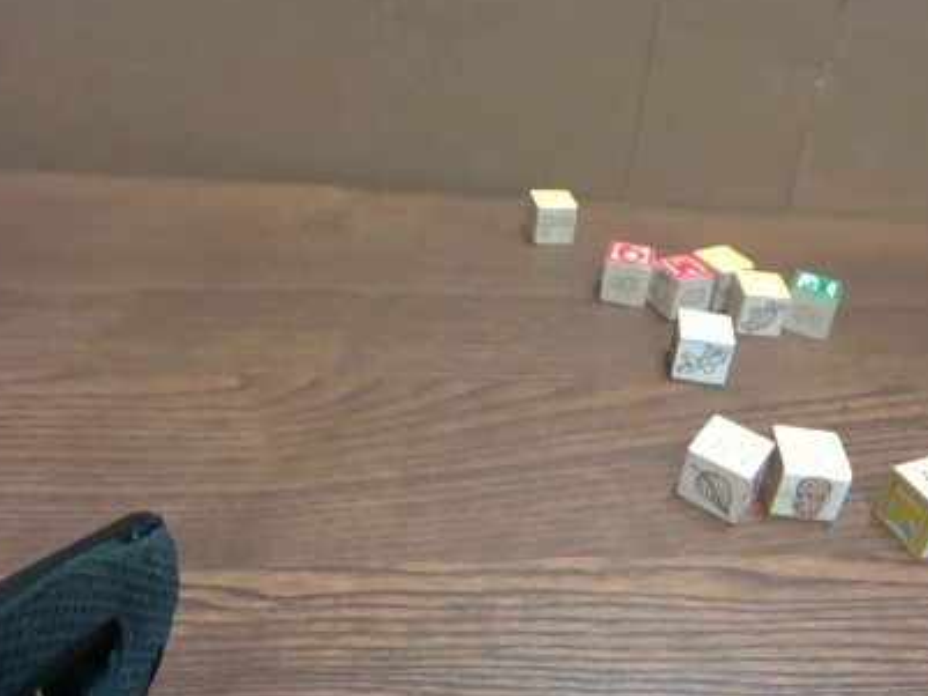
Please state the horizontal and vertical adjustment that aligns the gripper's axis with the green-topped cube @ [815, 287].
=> right 16.2 cm, down 13.4 cm
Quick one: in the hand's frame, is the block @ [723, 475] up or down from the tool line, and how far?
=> down 14.3 cm
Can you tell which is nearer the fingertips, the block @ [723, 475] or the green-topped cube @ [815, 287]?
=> block
